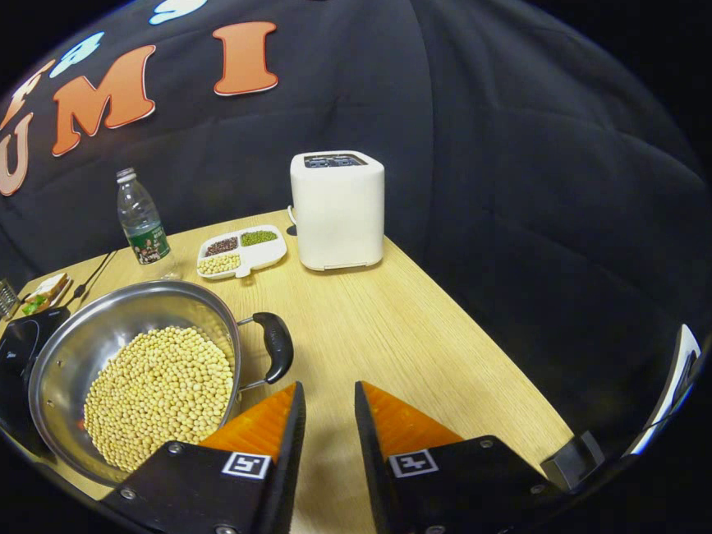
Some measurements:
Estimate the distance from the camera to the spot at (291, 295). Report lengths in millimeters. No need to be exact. 334 millimetres.
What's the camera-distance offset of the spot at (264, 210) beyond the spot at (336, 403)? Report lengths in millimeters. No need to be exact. 468 millimetres.
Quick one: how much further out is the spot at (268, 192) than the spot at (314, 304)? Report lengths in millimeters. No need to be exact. 331 millimetres.
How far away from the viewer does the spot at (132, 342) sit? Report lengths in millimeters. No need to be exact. 217 millimetres.
